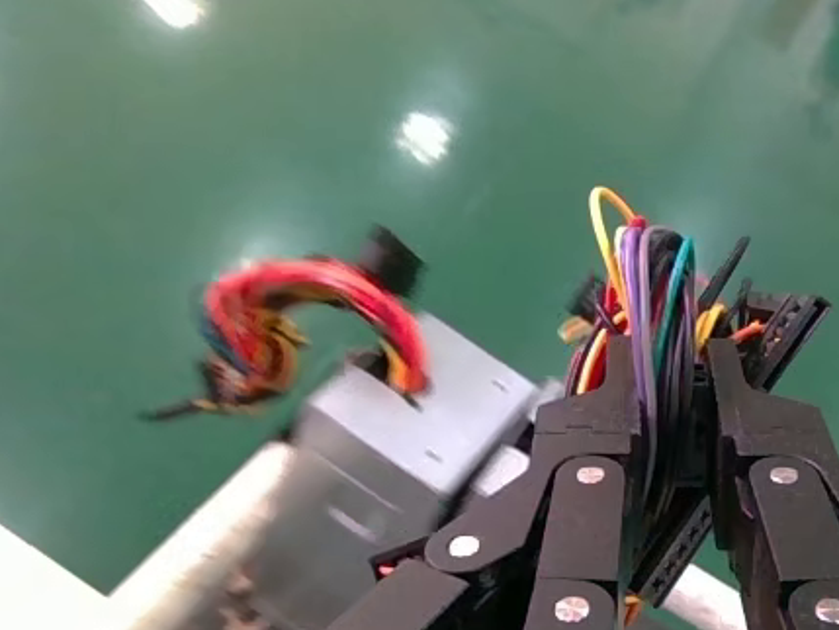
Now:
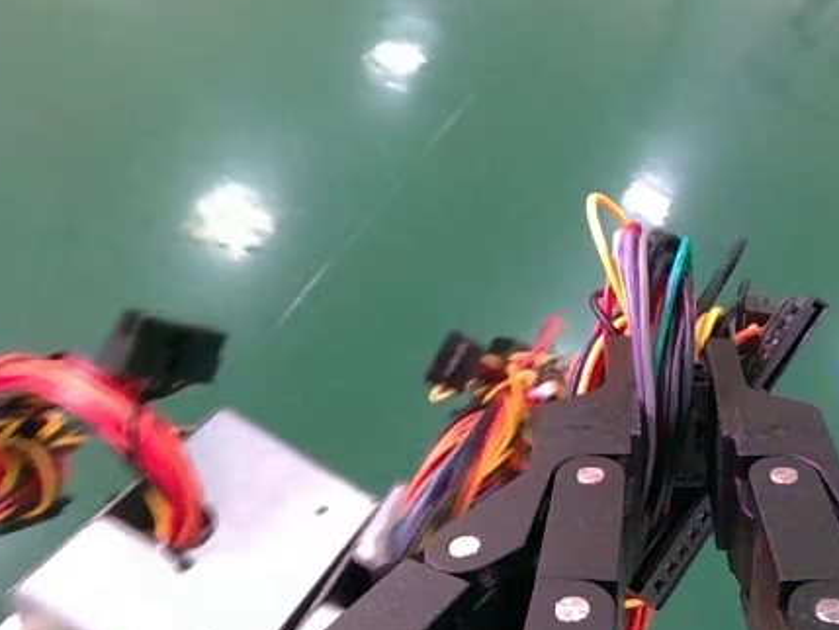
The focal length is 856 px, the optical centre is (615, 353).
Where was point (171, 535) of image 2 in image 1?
[406, 382]
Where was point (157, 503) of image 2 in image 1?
[396, 361]
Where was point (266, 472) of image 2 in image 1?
[461, 356]
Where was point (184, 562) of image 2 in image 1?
[412, 402]
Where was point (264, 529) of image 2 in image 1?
[463, 390]
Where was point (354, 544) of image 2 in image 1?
[526, 412]
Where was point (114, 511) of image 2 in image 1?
[364, 371]
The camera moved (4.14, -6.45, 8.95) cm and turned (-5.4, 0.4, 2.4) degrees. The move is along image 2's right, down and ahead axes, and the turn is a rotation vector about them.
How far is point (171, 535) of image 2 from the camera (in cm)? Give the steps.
In image 1: (406, 382)
Lens distortion: small
Corrected for the turn = (406, 382) rotated by (5.4, -0.4, -2.4) degrees = (399, 310)
Disparity in x = 399 − 171 = 228 px
Pixels from centre = 399 − 615 = -216 px
Depth = (focal length × move right − pixels from centre × move ahead) ÷ disparity = (856 × 4.14 − (-216) × 8.95) ÷ 228 = (3543.84 − (-1933.2)) ÷ 228 = 5477.04 ÷ 228 = 24.0 cm
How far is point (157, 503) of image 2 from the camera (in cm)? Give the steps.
In image 1: (396, 361)
Lens distortion: small
Corrected for the turn = (396, 361) rotated by (5.4, -0.4, -2.4) degrees = (388, 289)
Disparity in x = 388 − 157 = 231 px
Pixels from centre = 388 − 615 = -227 px
Depth = (focal length × move right − pixels from centre × move ahead) ÷ disparity = (856 × 4.14 − (-227) × 8.95) ÷ 231 = (3543.84 − (-2031.65)) ÷ 231 = 5575.49 ÷ 231 = 24.1 cm
